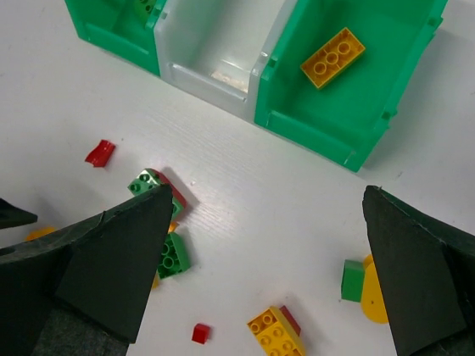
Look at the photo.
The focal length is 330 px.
How wide does the hand have to open to take the small green brick at (353, 269)? Reply in plain English. -> About 21 mm across.
How long is the small green brick at (353, 269) please? Reply in plain English. -> Somewhere around 40 mm.
Depth reading at the small green brick at (353, 269)? Reply in plain English. -> It's roughly 333 mm from the lens.
